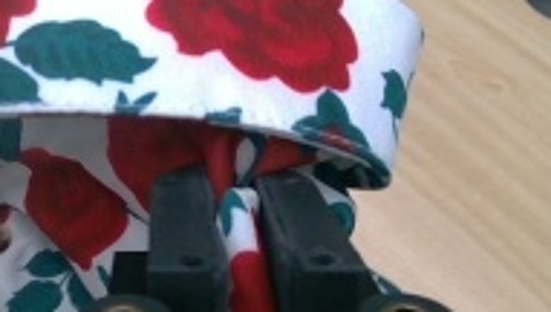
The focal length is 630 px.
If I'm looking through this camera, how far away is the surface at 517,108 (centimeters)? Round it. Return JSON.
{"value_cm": 33}

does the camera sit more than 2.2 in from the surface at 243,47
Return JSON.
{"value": true}

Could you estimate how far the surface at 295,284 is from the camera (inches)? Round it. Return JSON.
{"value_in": 3}

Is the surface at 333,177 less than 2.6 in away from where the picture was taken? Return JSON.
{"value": false}

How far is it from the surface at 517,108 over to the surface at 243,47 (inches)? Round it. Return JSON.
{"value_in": 10}

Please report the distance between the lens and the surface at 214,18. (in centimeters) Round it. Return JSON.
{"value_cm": 10}

